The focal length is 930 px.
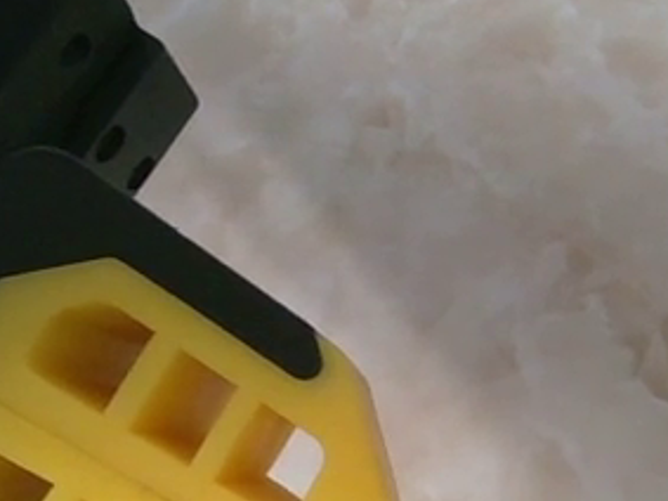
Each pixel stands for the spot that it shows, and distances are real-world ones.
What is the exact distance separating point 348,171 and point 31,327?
23.0 cm

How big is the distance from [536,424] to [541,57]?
0.13 metres

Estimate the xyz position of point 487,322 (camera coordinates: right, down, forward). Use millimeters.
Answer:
(46, 21, 273)

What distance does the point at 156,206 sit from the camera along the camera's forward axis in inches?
13.92

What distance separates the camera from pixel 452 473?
25.3 centimetres

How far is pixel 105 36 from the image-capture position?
0.463 feet

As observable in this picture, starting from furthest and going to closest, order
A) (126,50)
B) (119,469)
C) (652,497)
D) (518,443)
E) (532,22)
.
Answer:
(532,22)
(518,443)
(652,497)
(126,50)
(119,469)

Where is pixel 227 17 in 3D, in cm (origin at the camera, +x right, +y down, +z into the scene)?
(-4.2, -9.3, 39.4)

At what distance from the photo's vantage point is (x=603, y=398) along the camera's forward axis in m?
0.25

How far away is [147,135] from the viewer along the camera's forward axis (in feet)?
0.52

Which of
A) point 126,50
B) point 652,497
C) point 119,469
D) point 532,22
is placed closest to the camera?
point 119,469

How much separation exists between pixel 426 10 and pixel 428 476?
0.18 meters

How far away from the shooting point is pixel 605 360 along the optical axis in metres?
0.25

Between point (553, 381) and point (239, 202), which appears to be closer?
point (553, 381)

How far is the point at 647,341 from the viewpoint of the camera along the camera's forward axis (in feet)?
0.82

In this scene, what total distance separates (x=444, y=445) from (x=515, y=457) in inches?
0.84

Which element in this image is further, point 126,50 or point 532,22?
point 532,22

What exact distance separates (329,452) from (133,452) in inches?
0.88

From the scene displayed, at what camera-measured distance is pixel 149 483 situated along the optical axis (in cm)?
10.3

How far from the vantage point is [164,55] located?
149mm

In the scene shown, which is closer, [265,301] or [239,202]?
[265,301]

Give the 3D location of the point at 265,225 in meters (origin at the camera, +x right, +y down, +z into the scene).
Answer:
(-0.023, -0.008, 0.327)
